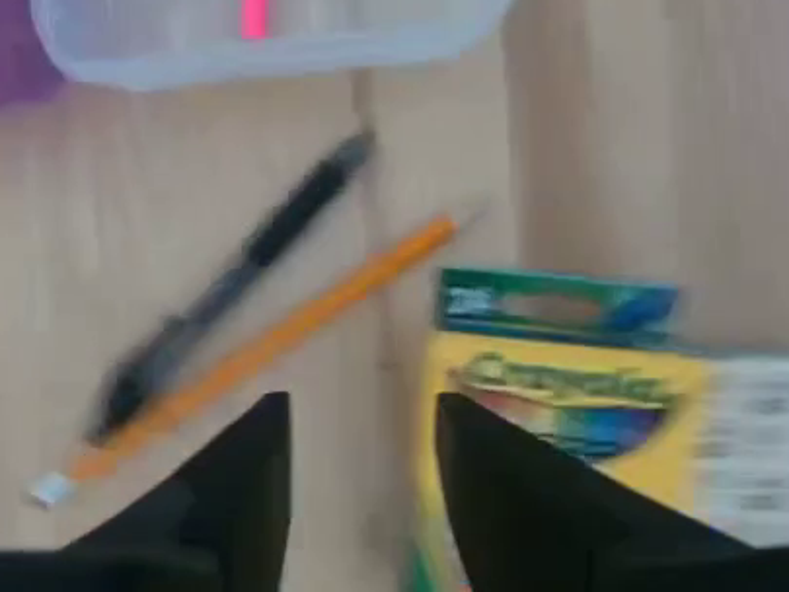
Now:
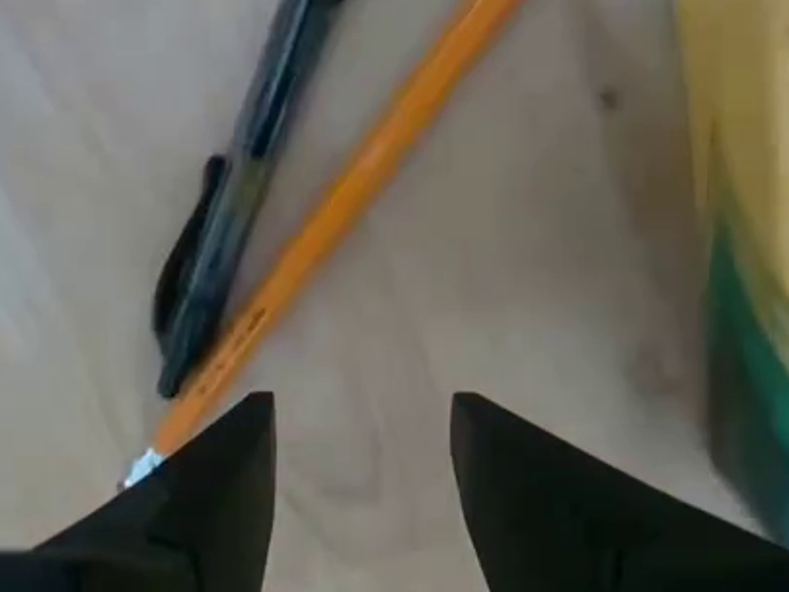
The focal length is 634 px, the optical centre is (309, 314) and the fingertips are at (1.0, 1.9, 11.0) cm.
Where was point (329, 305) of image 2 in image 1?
[208, 426]
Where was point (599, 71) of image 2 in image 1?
[382, 353]
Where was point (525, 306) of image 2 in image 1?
[313, 468]
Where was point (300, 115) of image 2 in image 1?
[229, 314]
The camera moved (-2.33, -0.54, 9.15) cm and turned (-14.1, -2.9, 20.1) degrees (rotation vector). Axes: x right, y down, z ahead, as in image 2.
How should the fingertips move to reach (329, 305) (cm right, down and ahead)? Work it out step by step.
In image 1: (208, 426)
Lens distortion: small
Without the rotation = (208, 426) rotated by (14.1, 2.9, -20.1) degrees = (258, 293)
Disparity in x = 258 − 329 = -71 px
Pixels from centre = 258 − 309 = -51 px
Depth = (focal length × move right − pixels from centre × move ahead) ÷ disparity = (634 × (-2.33) − (-51) × 9.15) ÷ (-71) = (-1477.22 − (-466.65)) ÷ (-71) = -1010.57 ÷ (-71) = 14.2 cm
Right of the camera = (x − centre x) × depth ÷ focal length = (329 − 309) × 14.2 ÷ 634 = 0.4 cm
Down from the camera = (y − centre y) × depth ÷ focal length = (305 − 314) × 14.2 ÷ 634 = -0.2 cm
From the fingertips = (right, down, depth) − fingertips = (0.4, -0.2, 14.2) − (1.0, 1.9, 11.0) = (-0.6, -2.1, 3.2) cm
Between the fingers? no
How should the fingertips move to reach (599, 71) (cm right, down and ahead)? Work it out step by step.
In image 1: (382, 353)
Lens distortion: small
Without the rotation = (382, 353) rotated by (14.1, 2.9, -20.1) degrees = (398, 164)
Disparity in x = 398 − 599 = -201 px
Pixels from centre = 398 − 309 = 89 px
Depth = (focal length × move right − pixels from centre × move ahead) ÷ disparity = (634 × (-2.33) − 89 × 9.15) ÷ (-201) = (-1477.22 − 814.35) ÷ (-201) = -2291.57 ÷ (-201) = 11.4 cm
Right of the camera = (x − centre x) × depth ÷ focal length = (599 − 309) × 11.4 ÷ 634 = 5.2 cm
Down from the camera = (y − centre y) × depth ÷ focal length = (71 − 314) × 11.4 ÷ 634 = -4.4 cm
From the fingertips = (right, down, depth) − fingertips = (5.2, -4.4, 11.4) − (1.0, 1.9, 11.0) = (4.2, -6.3, 0.4) cm
Between the fingers? no
